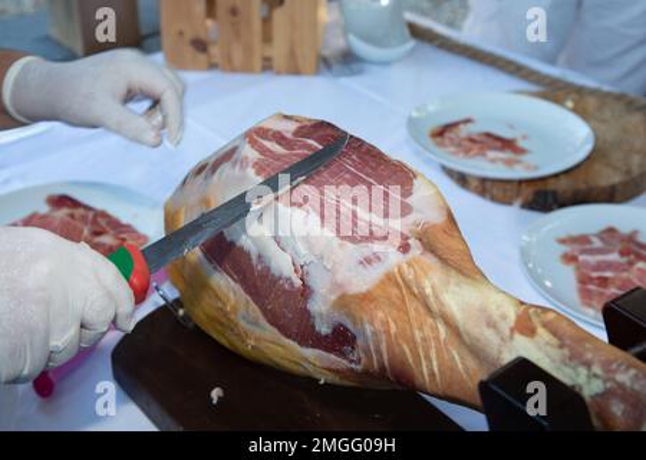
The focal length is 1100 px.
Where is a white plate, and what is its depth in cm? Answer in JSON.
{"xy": [513, 121], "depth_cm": 136.8}
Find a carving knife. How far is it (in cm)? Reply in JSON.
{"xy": [208, 223], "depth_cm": 90.3}
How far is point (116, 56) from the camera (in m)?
1.170
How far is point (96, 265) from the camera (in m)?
0.846
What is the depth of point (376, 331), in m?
0.892
